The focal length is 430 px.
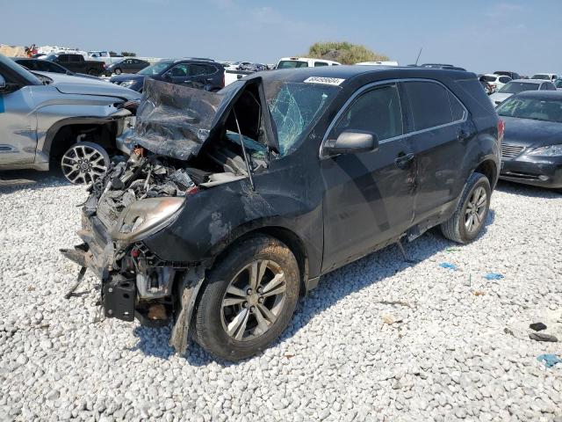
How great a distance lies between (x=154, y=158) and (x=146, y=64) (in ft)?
104

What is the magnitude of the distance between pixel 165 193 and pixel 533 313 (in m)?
3.20

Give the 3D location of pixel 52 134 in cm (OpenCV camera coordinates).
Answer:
(-324, -108, 613)

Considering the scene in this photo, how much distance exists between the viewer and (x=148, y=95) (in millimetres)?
3771

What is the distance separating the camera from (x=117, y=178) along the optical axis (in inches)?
138

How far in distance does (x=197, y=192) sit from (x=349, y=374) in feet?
5.28

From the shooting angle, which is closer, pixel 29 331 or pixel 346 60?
pixel 29 331

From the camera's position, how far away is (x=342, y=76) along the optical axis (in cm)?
357

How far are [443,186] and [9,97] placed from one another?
565cm

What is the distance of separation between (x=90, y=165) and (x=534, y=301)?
593cm

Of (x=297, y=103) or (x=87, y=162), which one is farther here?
(x=87, y=162)

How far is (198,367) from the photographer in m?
2.96

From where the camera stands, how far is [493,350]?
10.5 ft

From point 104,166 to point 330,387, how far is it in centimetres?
504

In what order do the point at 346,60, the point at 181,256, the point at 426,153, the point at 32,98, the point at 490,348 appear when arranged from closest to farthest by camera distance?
the point at 181,256, the point at 490,348, the point at 426,153, the point at 32,98, the point at 346,60

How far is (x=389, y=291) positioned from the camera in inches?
157

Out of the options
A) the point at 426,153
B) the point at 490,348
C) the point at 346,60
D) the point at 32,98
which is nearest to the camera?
the point at 490,348

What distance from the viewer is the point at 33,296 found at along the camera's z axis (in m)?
3.66

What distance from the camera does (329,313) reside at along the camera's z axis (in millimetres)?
3613

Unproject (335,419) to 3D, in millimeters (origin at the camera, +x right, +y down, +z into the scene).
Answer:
(324, 1253, 2596)

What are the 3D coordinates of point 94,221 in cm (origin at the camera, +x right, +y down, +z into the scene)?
(-145, 9, 337)

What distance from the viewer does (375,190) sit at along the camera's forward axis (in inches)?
139

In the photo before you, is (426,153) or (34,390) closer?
(34,390)
